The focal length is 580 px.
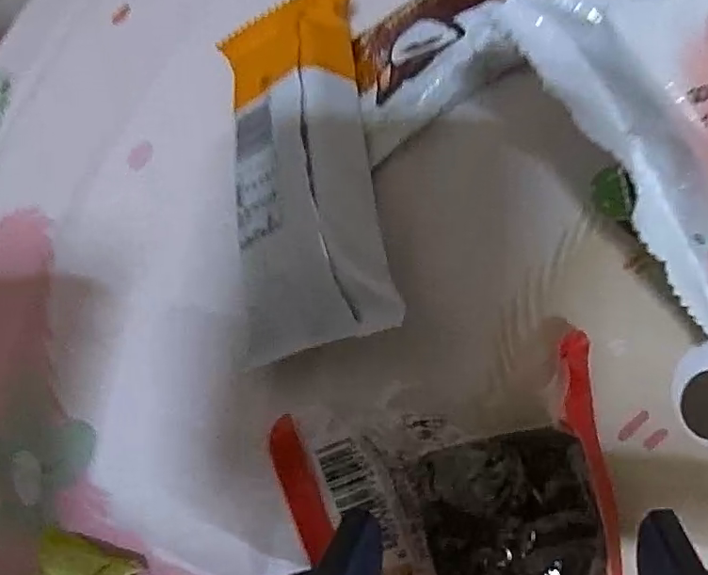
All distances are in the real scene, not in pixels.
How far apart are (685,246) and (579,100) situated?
0.129ft

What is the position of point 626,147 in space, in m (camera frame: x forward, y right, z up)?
(0.105, 0.053, 0.030)

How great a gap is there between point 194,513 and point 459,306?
0.321 ft

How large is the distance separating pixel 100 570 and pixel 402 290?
12.7 cm

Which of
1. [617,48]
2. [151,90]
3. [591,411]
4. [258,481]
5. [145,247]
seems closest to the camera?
[617,48]

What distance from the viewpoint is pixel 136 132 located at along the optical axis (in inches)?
8.70

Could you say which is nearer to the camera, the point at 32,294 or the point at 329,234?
the point at 329,234

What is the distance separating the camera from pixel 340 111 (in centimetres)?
16.1

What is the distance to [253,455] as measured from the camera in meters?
0.156

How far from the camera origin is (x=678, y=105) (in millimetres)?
98

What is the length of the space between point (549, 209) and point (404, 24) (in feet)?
0.255

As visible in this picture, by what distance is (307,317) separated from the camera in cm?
14.1

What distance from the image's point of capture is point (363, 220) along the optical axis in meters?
0.147

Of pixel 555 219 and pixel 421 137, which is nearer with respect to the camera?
pixel 555 219

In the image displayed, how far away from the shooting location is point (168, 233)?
0.194 metres

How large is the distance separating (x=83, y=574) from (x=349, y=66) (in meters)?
0.175

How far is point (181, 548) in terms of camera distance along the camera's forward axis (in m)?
0.156

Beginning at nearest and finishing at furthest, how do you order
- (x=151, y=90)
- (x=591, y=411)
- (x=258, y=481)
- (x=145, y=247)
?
1. (x=591, y=411)
2. (x=258, y=481)
3. (x=145, y=247)
4. (x=151, y=90)

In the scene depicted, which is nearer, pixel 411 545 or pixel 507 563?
pixel 507 563

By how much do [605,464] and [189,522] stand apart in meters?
0.119

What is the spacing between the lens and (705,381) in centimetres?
12.0

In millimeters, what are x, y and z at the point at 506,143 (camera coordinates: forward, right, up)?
(160, 42, 43)

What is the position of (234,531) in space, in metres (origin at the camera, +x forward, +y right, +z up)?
(0.152, -0.037, -0.066)
